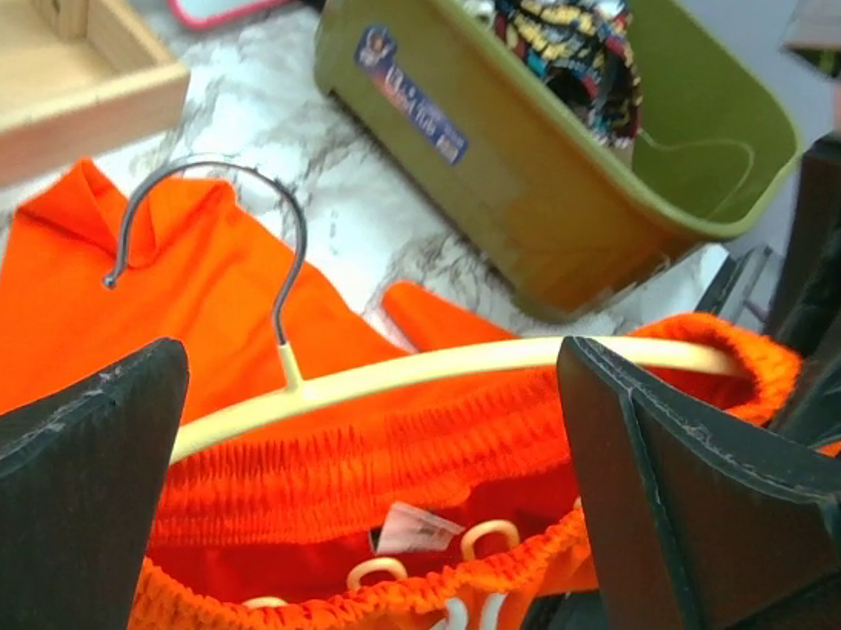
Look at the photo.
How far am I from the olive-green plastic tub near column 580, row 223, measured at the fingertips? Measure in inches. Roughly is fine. Around 13 in, I'd say.
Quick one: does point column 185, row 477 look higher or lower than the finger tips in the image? In the image, point column 185, row 477 appears lower than the finger tips.
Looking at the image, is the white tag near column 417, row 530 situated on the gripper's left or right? The answer is right.
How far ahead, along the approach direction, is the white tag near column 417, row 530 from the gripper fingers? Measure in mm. Approx. 15 mm.
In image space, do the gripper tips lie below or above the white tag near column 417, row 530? In the picture, the gripper tips are above the white tag near column 417, row 530.
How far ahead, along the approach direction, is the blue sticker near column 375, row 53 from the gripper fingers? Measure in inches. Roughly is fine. It's 15 in.
